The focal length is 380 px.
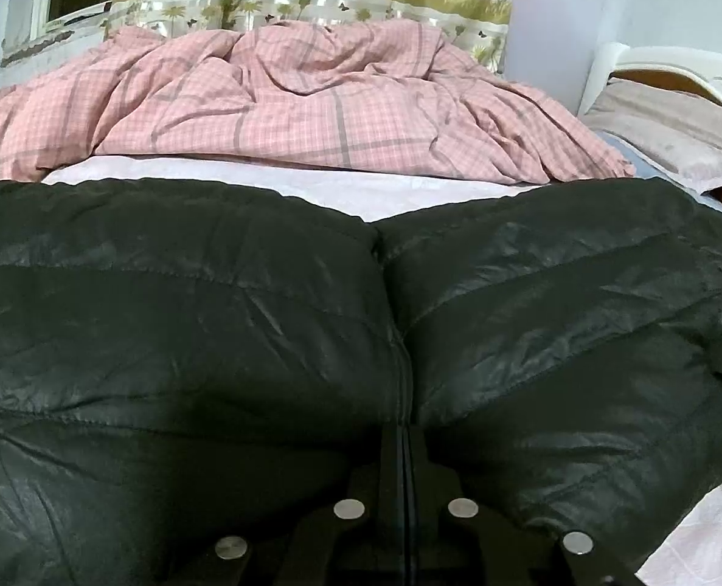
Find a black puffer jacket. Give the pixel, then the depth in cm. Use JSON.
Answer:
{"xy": [269, 348], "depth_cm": 10.7}

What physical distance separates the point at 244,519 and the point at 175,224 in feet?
0.329

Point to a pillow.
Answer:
[689,128]

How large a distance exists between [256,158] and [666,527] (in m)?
0.456

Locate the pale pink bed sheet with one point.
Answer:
(695, 548)

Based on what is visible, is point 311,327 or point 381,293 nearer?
point 311,327

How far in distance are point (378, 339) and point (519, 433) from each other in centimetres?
5.8

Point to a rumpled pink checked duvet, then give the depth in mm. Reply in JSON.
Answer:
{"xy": [300, 97], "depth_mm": 435}

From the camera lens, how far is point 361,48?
540 millimetres

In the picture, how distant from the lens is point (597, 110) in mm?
878

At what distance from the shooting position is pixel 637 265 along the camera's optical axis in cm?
13.7

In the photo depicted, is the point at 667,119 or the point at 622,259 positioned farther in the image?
the point at 667,119

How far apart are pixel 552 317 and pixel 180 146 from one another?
0.420 m

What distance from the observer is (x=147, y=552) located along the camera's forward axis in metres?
0.063

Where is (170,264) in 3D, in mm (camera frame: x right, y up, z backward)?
(-62, 11, -111)

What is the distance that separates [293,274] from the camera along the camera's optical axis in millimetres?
129

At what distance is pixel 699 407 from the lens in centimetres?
10.0

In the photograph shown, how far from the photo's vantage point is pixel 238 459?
0.087m

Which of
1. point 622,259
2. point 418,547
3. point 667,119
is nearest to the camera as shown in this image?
point 418,547

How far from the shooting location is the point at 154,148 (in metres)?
0.384

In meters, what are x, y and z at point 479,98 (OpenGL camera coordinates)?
(0.161, 0.283, -0.464)
